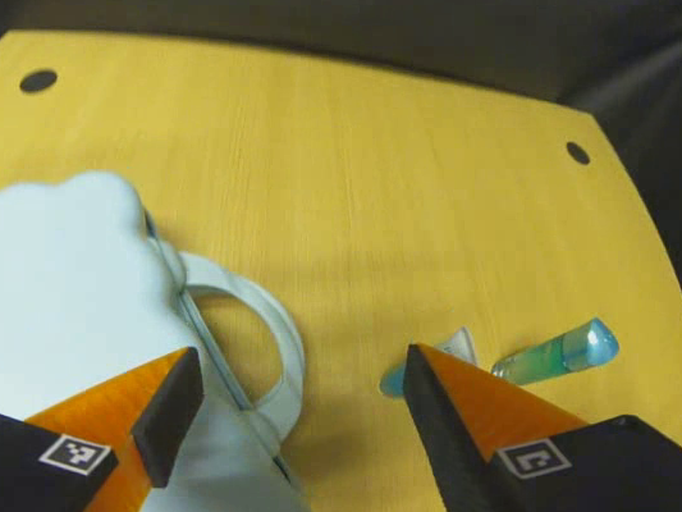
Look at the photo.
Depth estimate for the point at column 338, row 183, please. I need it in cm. The camera is 39.5cm from the point at column 338, row 183.
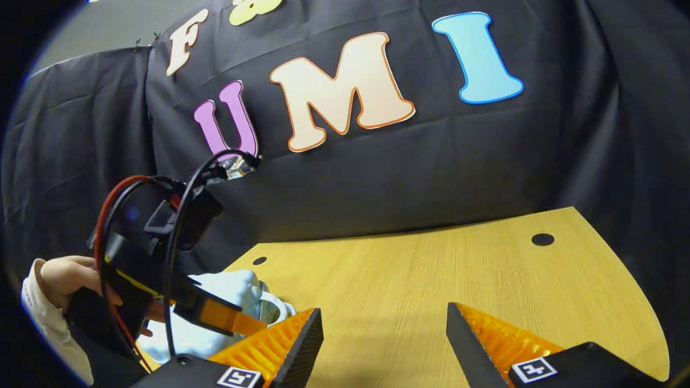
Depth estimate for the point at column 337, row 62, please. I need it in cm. The camera is 62.8cm from the point at column 337, row 62.
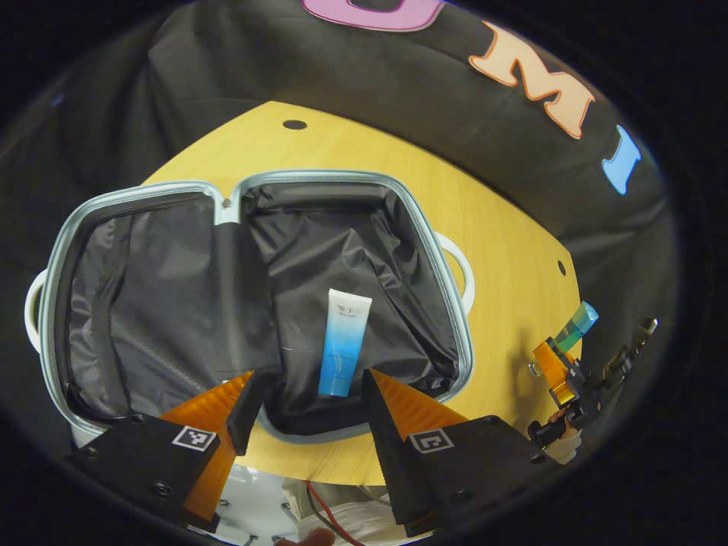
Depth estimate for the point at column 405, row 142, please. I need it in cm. The camera is 53.4cm from the point at column 405, row 142.
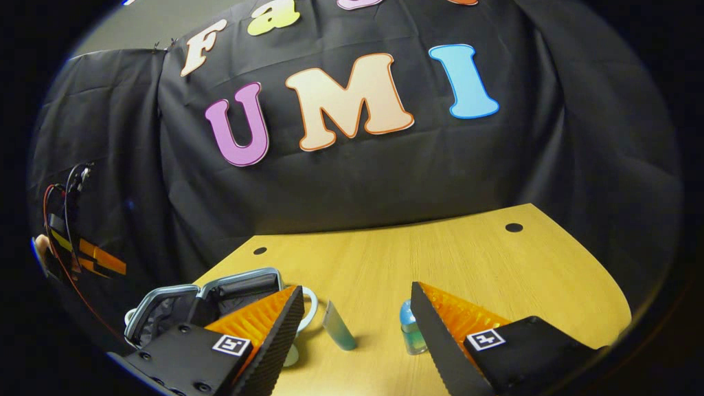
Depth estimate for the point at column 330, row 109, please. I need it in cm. The camera is 63.2cm from the point at column 330, row 109.
